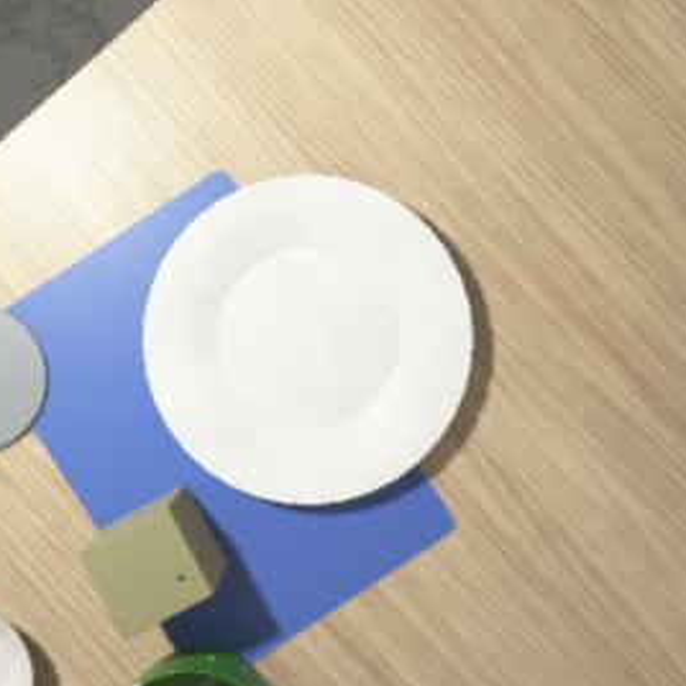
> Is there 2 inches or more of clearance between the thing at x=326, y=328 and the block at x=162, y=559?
no
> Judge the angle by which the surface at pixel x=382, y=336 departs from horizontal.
~0 deg
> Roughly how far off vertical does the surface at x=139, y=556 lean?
~90 deg
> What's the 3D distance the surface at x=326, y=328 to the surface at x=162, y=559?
~7 inches
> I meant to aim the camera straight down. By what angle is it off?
~3 deg
